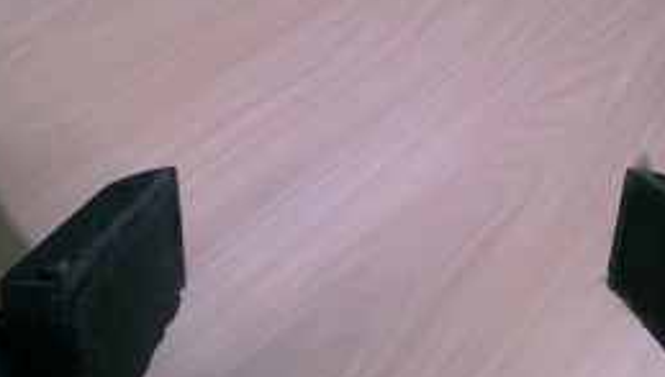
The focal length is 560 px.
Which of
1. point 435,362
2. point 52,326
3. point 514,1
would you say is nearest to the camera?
point 52,326

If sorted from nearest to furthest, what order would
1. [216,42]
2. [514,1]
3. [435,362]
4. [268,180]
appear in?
[435,362], [268,180], [216,42], [514,1]

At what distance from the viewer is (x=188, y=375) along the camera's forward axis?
0.246 meters

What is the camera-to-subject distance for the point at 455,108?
32.4cm

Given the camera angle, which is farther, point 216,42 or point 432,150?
point 216,42

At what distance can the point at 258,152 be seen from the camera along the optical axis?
0.305 m

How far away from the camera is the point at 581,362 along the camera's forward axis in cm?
25.3

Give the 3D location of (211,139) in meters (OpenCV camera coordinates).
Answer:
(-0.066, -0.027, 0.308)

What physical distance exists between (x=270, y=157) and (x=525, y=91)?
15.9cm

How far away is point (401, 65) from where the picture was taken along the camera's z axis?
1.115 feet

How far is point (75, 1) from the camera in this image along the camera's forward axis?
36.0 cm

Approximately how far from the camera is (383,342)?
0.255 meters

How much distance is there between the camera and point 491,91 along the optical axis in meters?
0.332

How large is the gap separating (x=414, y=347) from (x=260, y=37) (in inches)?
8.21

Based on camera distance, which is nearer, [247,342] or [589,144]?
[247,342]

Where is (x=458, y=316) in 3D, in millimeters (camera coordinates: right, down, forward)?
(59, 60, 262)

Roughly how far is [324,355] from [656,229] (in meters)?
0.189

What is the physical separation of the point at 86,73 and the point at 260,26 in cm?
10.8

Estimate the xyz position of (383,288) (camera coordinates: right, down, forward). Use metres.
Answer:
(0.025, 0.048, 0.268)

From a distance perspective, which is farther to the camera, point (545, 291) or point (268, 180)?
point (268, 180)

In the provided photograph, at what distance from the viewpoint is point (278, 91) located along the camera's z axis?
1.071 ft

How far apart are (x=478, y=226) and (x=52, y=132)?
0.235 meters

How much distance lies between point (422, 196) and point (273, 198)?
0.256 feet
